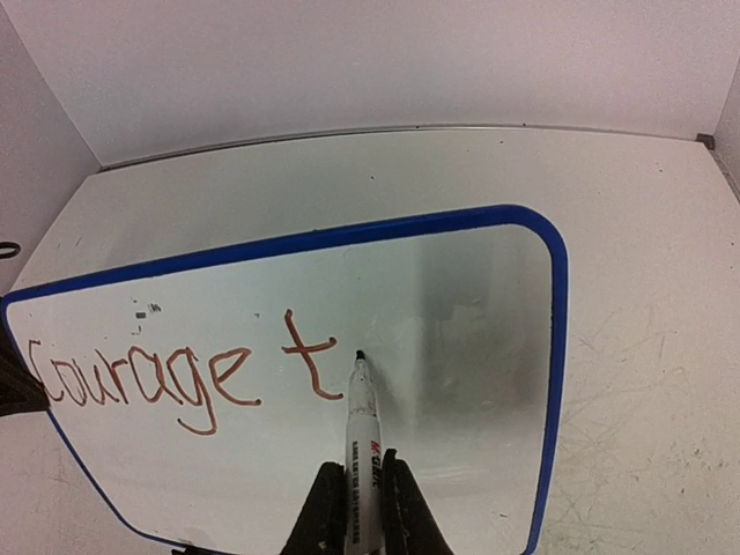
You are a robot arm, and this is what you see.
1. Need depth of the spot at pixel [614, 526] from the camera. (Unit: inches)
approximately 7.9 in
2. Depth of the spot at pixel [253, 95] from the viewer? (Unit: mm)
approximately 560 mm
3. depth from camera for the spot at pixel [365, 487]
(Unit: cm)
approximately 8.3 cm
